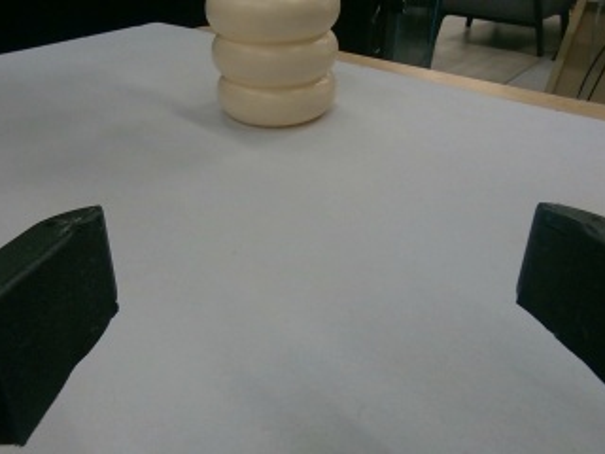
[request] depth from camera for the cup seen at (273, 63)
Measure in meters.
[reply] 0.301 m
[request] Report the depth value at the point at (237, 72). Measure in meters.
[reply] 0.311 m
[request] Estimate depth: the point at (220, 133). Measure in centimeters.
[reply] 33.0 cm
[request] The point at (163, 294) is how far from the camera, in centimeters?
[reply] 19.2 cm
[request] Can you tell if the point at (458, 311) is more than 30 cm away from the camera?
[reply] No
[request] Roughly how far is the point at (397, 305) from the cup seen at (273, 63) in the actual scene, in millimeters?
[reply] 203 mm
